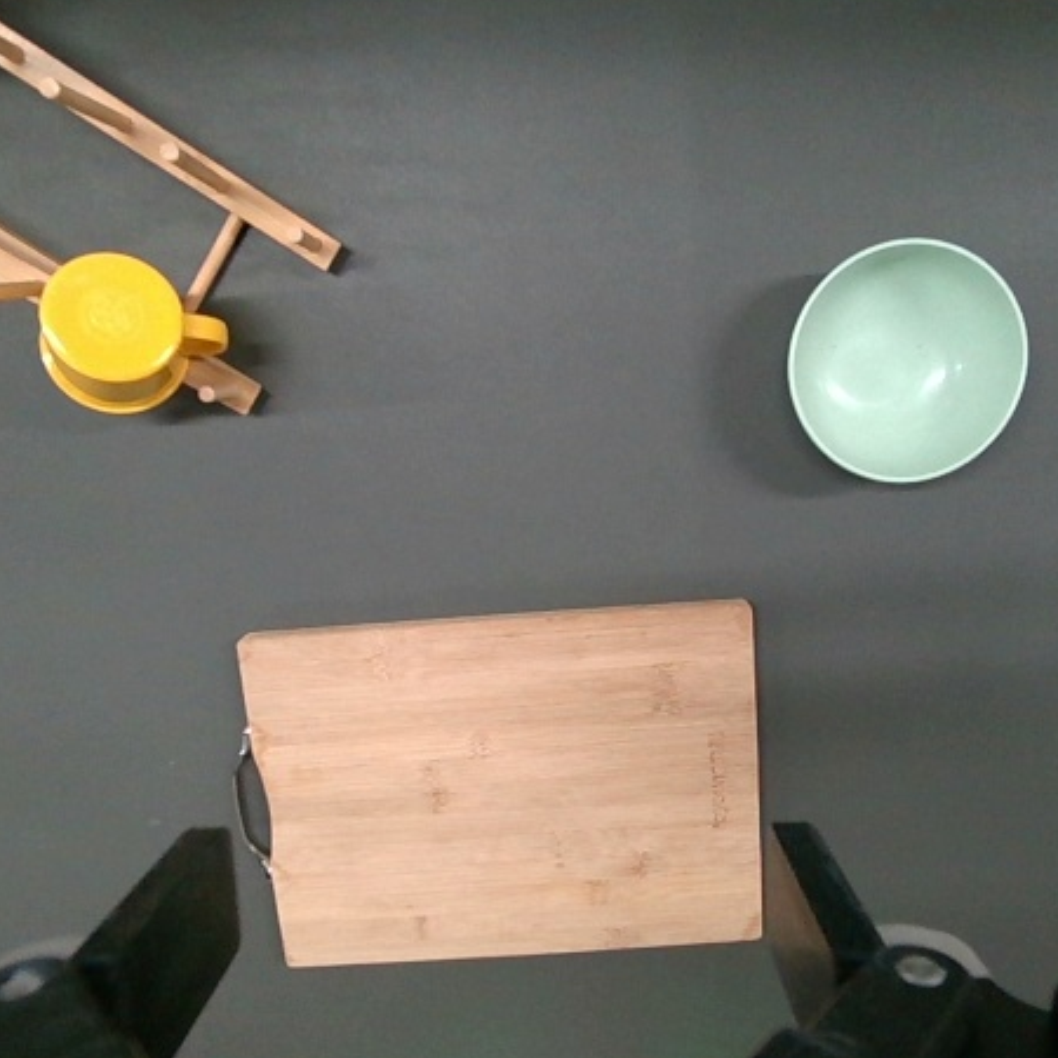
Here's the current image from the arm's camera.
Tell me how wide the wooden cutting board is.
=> 32 centimetres.
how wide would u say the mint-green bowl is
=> 13 centimetres.
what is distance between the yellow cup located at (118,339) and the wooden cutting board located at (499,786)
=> 35 centimetres.
